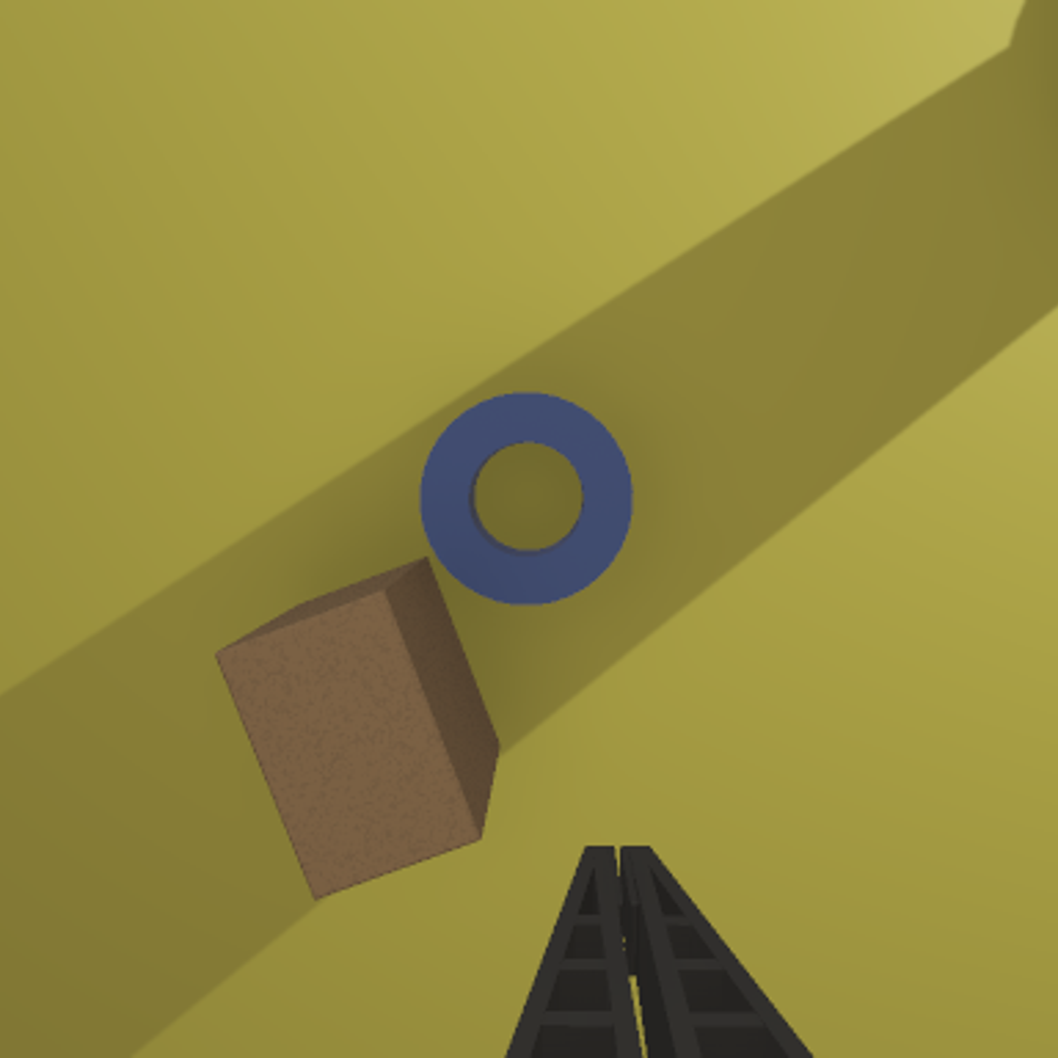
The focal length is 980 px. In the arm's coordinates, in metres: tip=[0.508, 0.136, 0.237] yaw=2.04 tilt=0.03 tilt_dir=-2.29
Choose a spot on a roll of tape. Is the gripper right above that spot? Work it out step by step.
Roll of tape: at (467, 535)
Where the gripper would land: (586, 654)
Gap right in the picture ≈ -0.034 m
Gap up in the picture ≈ 0.037 m
Picture right, in the arm's axes = (cos(yaw), sin(yaw)) = (cos(2.04), sin(2.04)) = (-0.452, 0.892)
Picture up, in the arm's axes = (-sin(yaw), cos(yaw)) = (-0.892, -0.452)
Move = gap right * picture right + gap up * picture up = -0.034 * (-0.452, 0.892) + 0.037 * (-0.892, -0.452) = (-0.018, -0.047) m
Target = tip + move = (0.508, 0.136) + (-0.018, -0.047) = (0.490, 0.089) m
Distance to move = sqrt((-0.018)^2 + (-0.047)^2) = 0.050 m
Lined up (within 0.02 m)? 0.050 >= 0.02, so no
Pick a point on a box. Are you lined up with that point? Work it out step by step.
Box: at (367, 728)
Where the gripper would land: (586, 654)
Gap right in the picture ≈ -0.051 m
Gap up in the picture ≈ -0.002 m
Picture right, in the arm's axes = (cos(yaw), sin(yaw)) = (cos(2.04), sin(2.04)) = (-0.452, 0.892)
Picture up, in the arm's axes = (-sin(yaw), cos(yaw)) = (-0.892, -0.452)
Move = gap right * picture right + gap up * picture up = -0.051 * (-0.452, 0.892) + (-0.002) * (-0.892, -0.452) = (0.025, -0.045) m
Target = tip + move = (0.508, 0.136) + (0.025, -0.045) = (0.533, 0.091) m
Distance to move = sqrt(0.025^2 + (-0.045)^2) = 0.051 m
Lined up (within 0.02 m)? 0.051 >= 0.02, so no
